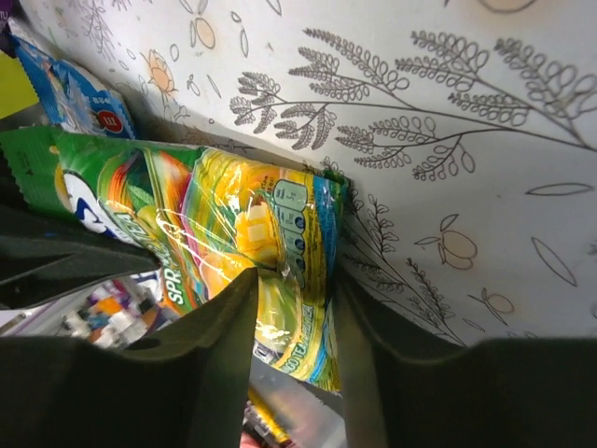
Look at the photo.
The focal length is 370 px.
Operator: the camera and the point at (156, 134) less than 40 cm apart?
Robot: Yes
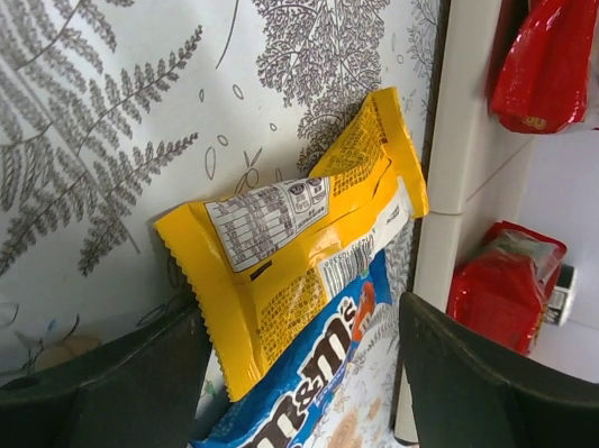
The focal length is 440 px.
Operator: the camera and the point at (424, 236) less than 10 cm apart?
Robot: No
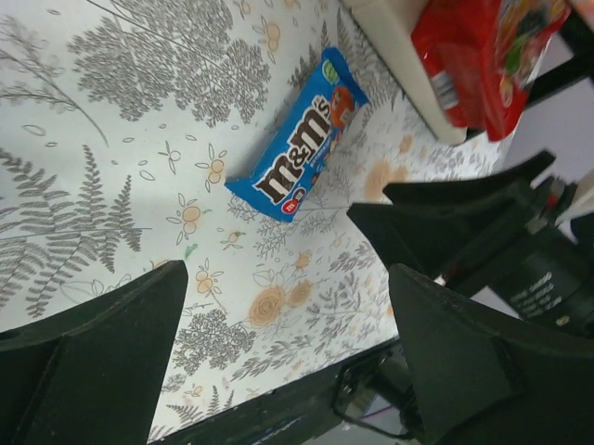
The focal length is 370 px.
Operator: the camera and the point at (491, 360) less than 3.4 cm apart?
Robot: No
